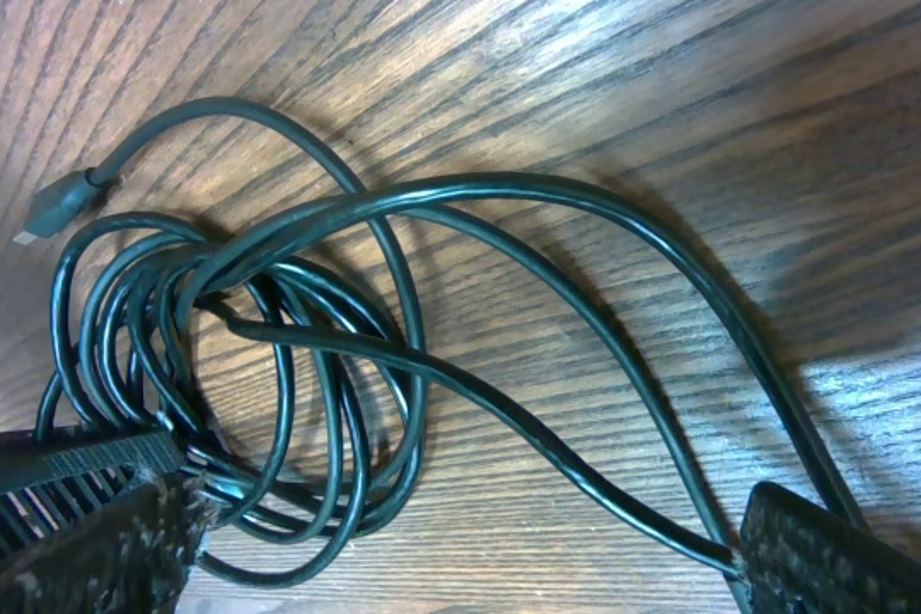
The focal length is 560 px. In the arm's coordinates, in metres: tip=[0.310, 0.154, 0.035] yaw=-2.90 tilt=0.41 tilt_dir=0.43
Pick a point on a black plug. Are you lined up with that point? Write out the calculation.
Black plug: pixel (70, 195)
Where the gripper would land: (552, 367)
Error right in the picture ≈ -0.154 m
Error up in the picture ≈ 0.024 m
Picture right, in the arm's axes = (cos(yaw), sin(yaw)) = (cos(-2.90), sin(-2.90)) = (-0.971, -0.239)
Picture up, in the arm's axes = (-sin(yaw), cos(yaw)) = (0.239, -0.971)
Move = error right × picture right + error up × picture up = -0.154 × (-0.971, -0.239) + 0.024 × (0.239, -0.971) = (0.155, 0.014) m
Target = tip + move = (0.310, 0.154) + (0.155, 0.014) = (0.465, 0.168) m
Length of the move = √(0.155² + 0.014²) = 0.156 m
Lined up (within 0.02 m)? 0.156 ≥ 0.02, so no
